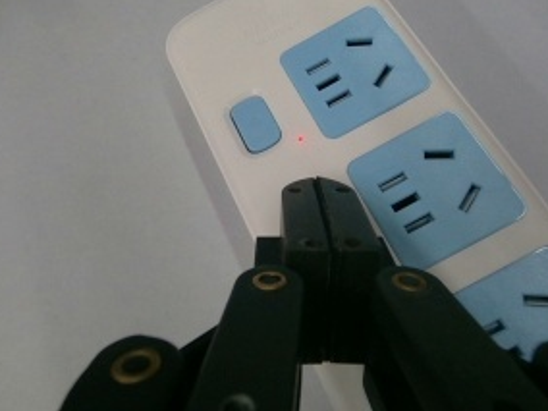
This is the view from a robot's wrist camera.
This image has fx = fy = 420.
Input: From the power strip @ <325, 99> to the small blue button @ <253, 118>: what is the 3D move in camera-relative left/right, up/down and forward/back? Report lengths in centimeters. Count right and up and forward as positive.
Output: -2, -1, +0
Input: For grasp planning: is the width of the small blue button more than 3 cm? Write 1 for yes and 0 for no.
Output: 0
